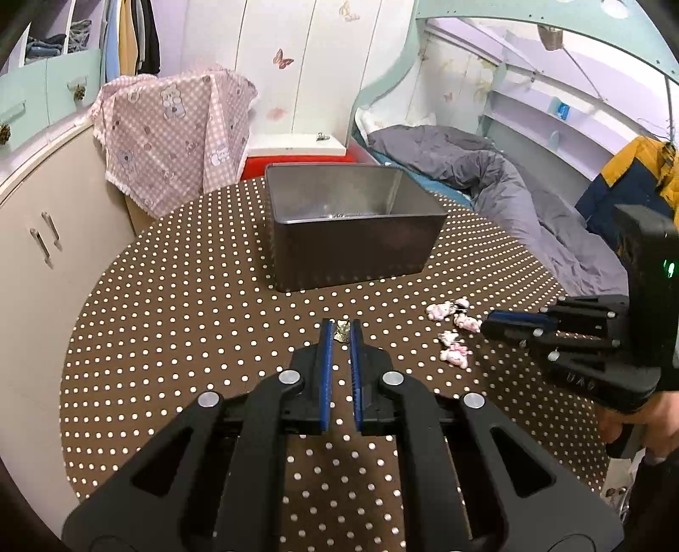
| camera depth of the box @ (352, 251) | 0.196 m |
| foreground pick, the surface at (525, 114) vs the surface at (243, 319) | the surface at (243, 319) |
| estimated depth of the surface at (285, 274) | 0.194 m |
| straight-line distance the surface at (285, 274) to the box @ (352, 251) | 0.053 m |
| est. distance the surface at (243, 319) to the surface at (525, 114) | 2.139 m |
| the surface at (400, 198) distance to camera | 0.266 m |
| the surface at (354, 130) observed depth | 1.537 m |
